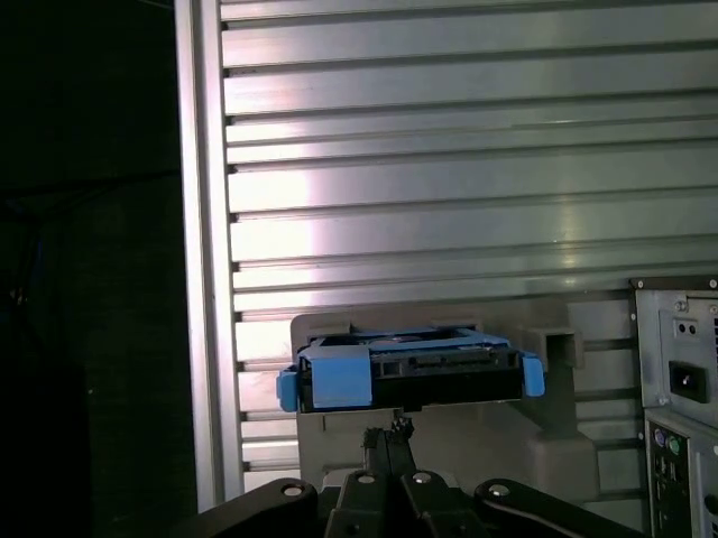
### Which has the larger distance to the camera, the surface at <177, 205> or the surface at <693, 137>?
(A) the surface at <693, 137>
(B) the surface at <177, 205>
(B)

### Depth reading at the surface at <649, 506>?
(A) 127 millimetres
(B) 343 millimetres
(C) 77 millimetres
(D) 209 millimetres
(B)

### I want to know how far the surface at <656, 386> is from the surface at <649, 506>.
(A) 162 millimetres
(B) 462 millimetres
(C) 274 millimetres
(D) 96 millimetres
(D)

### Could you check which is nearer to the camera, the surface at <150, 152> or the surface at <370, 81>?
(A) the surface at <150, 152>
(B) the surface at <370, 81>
(B)

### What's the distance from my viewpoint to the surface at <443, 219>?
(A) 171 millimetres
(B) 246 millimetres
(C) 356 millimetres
(C)

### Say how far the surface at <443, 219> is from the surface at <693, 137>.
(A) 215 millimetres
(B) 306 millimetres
(A)

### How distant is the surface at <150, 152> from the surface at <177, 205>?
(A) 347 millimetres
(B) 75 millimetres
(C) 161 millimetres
(C)

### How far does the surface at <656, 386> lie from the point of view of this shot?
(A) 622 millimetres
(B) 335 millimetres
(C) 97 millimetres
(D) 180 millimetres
(B)

